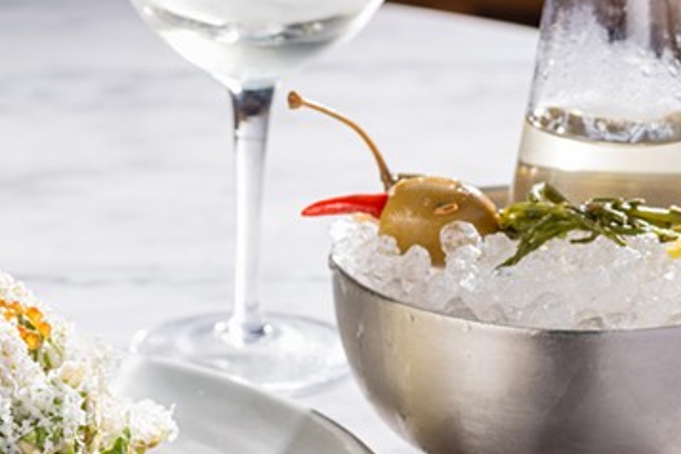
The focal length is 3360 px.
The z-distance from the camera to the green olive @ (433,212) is 91.7cm.
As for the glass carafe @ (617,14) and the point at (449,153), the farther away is the point at (449,153).
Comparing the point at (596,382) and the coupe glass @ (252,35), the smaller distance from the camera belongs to the point at (596,382).
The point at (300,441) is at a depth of 92.0cm.
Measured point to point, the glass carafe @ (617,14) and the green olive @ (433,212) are 9.1cm apart.
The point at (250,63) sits 103.8cm from the camera.
